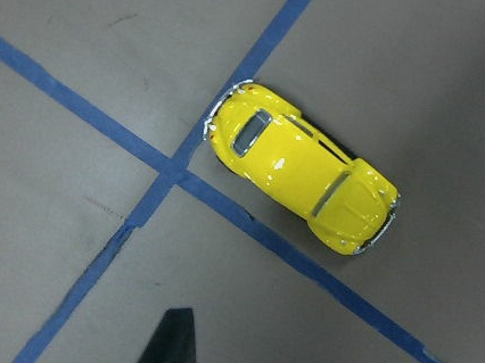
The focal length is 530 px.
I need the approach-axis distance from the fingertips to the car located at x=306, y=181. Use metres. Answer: 0.087 metres or so.
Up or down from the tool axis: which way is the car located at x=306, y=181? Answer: The gripper should go up.
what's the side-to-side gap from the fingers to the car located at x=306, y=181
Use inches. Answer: 0.6 inches to the left, more or less.
